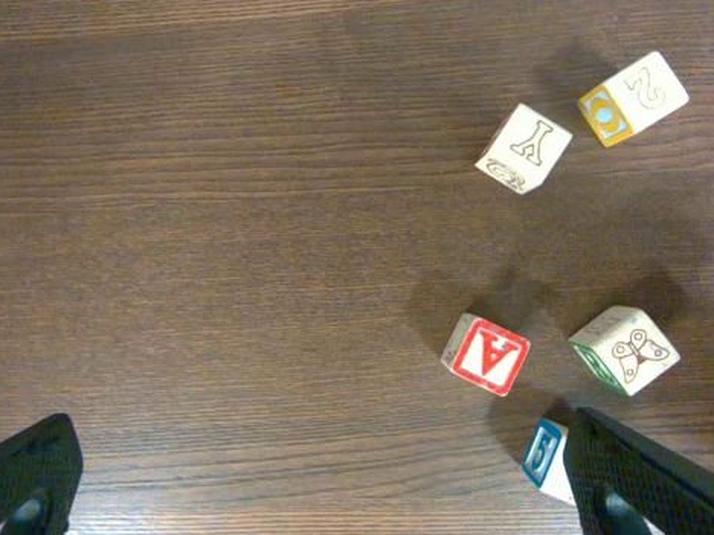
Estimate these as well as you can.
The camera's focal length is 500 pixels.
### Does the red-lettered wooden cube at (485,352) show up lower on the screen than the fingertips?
no

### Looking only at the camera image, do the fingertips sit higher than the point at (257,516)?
yes

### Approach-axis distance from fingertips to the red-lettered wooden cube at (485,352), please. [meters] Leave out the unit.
0.126

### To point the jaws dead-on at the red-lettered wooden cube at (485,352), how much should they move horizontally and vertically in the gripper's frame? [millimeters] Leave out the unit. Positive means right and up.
78, -72

